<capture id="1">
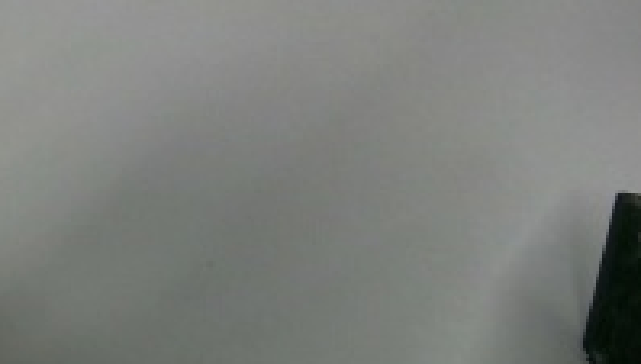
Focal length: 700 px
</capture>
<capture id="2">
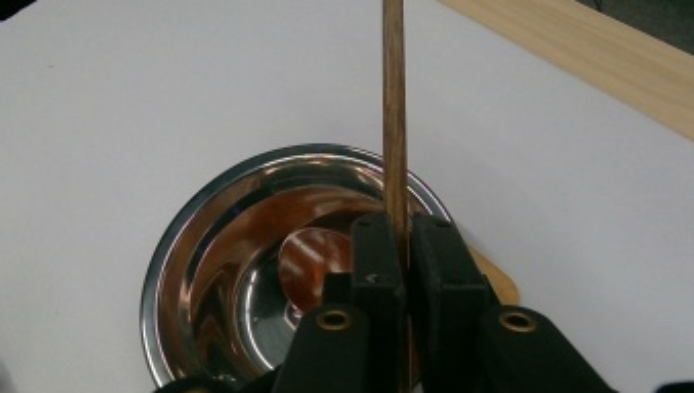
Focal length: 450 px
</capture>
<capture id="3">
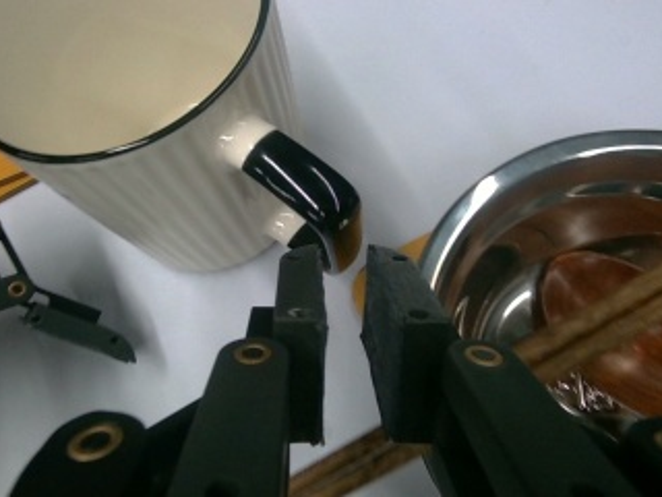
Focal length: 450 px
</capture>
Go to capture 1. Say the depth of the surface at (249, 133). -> It's roughly 11.2 centimeters from the lens.
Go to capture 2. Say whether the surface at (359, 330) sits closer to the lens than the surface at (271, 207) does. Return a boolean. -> True
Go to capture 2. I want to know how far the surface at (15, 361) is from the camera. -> Looks like 23.1 centimeters.
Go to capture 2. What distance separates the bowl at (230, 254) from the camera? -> I'd say 22.1 centimeters.
